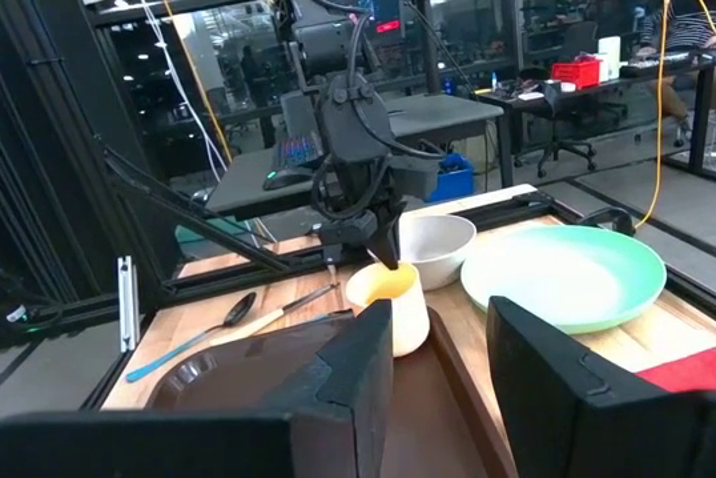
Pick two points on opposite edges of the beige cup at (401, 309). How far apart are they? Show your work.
Physical span ≈ 10.9 cm
Edges: (365, 268), (425, 336)
Span in pixels = √((425 − 365)² + (336 − 268)²) = 91 px
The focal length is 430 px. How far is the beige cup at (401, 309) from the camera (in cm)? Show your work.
Depth = focal length × physical span / span in pixels = 430 × 10.9 / 91 = 51.5 cm
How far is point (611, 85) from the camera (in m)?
2.361
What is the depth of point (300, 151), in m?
1.277
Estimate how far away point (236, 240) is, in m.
0.733
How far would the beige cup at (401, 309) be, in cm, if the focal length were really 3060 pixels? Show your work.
Depth = focal length × physical span / span in pixels = 3060 × 10.9 / 91 = 366.5 cm
